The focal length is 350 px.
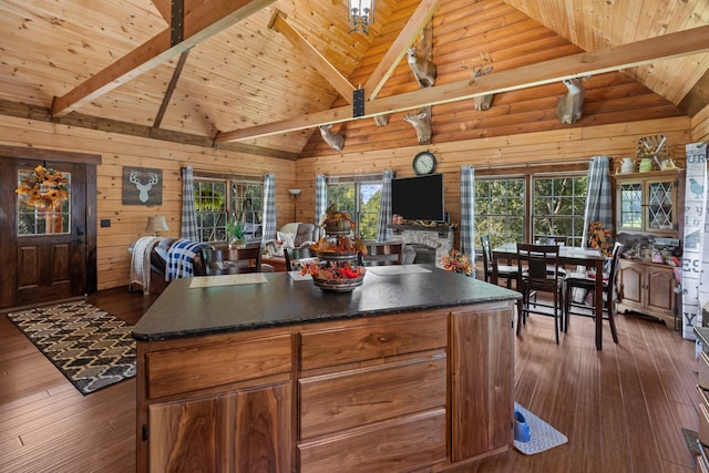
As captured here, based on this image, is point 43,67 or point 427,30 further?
point 427,30

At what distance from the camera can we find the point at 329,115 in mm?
5230

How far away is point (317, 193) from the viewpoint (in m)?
8.23

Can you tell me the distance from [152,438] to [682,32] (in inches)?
171

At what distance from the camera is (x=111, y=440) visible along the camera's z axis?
2.08 metres

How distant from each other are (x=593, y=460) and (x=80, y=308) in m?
5.75

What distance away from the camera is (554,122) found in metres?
5.46

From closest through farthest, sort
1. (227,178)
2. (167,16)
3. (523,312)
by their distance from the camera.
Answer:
(167,16)
(523,312)
(227,178)

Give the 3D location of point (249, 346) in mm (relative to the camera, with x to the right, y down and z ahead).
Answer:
(-424, 444, 1418)

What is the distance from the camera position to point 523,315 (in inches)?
171

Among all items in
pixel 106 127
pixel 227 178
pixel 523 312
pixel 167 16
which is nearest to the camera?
pixel 167 16

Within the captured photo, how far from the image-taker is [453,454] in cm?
180

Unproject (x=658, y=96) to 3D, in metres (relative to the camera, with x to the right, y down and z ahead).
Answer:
(4.06, -1.86, 4.68)

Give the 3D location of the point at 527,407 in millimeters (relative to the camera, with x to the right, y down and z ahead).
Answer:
(1219, 1199, 2463)

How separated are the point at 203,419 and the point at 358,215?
22.2 ft

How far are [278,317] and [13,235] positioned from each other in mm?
5417

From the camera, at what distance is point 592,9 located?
12.4 ft

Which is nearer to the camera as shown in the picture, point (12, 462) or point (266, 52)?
point (12, 462)

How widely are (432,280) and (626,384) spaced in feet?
6.33

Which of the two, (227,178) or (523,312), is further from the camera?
(227,178)

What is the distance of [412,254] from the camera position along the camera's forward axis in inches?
235

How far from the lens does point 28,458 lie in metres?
1.92

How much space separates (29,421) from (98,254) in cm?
397
